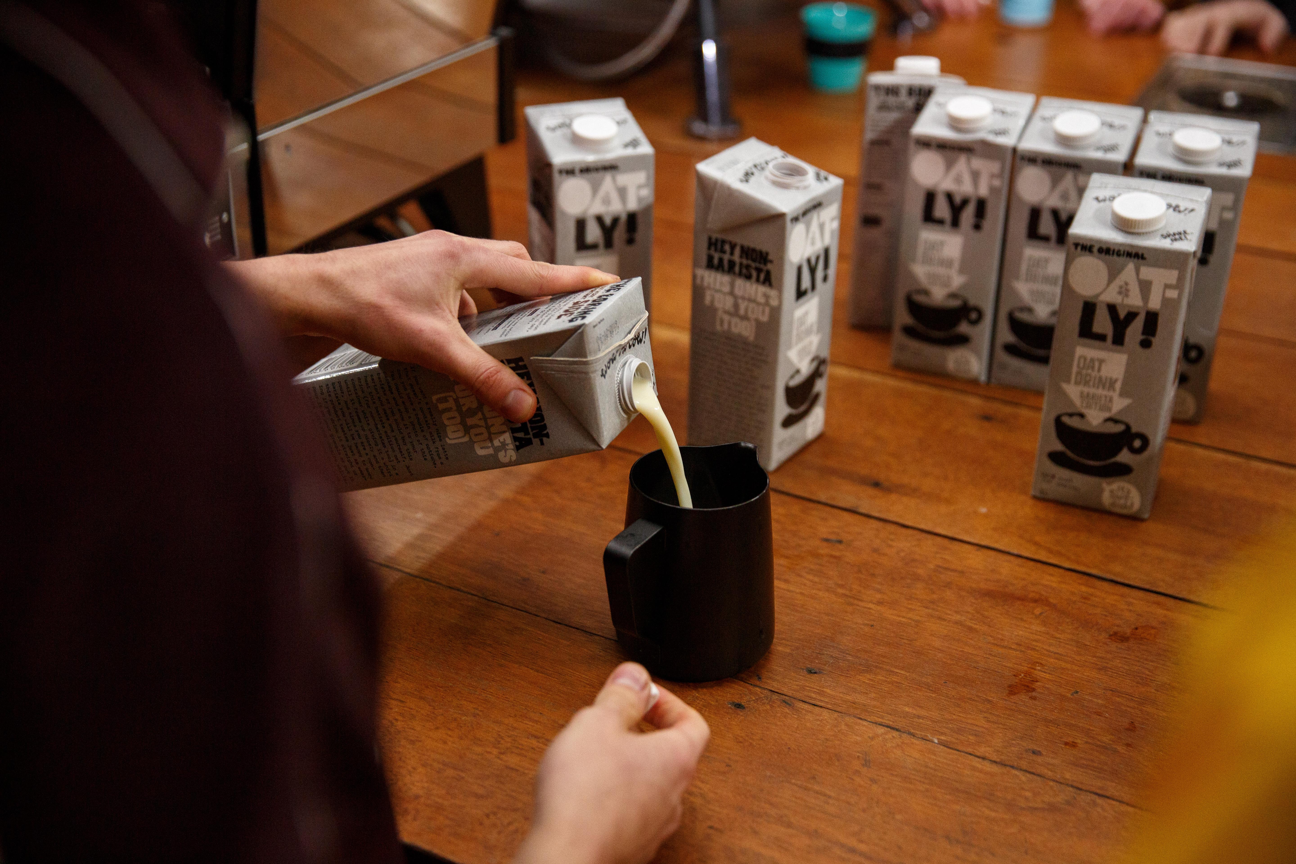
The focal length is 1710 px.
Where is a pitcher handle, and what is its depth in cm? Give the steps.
Position in the image: (630, 571)
Edges: (620, 631), (640, 520)
Span in pixels = √((640 − 620)² + (631 − 520)²) = 113 px
Actual span ≈ 5.7 cm
Distance from the camera = focal length × actual span / span in pixels = 1710 × 5.7 / 113 = 86.3 cm
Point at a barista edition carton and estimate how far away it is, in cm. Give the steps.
Position in the image: (465, 429)
Edges: (328, 439), (649, 346)
Span in pixels = √((649 − 328)² + (439 − 346)²) = 334 px
Actual span ≈ 18.0 cm
Distance from the camera = focal length × actual span / span in pixels = 1710 × 18.0 / 334 = 92.2 cm
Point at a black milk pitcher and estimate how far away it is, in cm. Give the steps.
Position in the image: (694, 565)
Edges: (683, 679), (707, 448)
Span in pixels = √((707 − 683)² + (679 − 448)²) = 232 px
Actual span ≈ 12.1 cm
Distance from the camera = focal length × actual span / span in pixels = 1710 × 12.1 / 232 = 89.2 cm
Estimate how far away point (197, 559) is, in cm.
58.0
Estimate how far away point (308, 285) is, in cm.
90.9
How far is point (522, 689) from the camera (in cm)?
91.4
